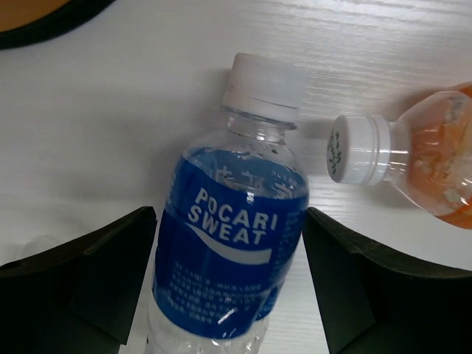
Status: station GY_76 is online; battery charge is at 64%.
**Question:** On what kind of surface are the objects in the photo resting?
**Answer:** They are resting on a pale surface with a wood-grain appearance.

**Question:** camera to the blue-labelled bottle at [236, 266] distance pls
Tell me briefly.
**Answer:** It's 108 mm away.

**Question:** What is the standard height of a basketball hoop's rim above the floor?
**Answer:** 10 feet (about 3.05 metres)

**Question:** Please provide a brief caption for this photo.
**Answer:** Gripper jaws around a Pocari Sweat bottle

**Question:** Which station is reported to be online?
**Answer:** GY_76

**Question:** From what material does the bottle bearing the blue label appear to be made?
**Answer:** The bottle appears to be made of clear plastic.

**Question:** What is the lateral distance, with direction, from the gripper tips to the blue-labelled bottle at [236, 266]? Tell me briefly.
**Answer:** Estimate: 5 mm right.

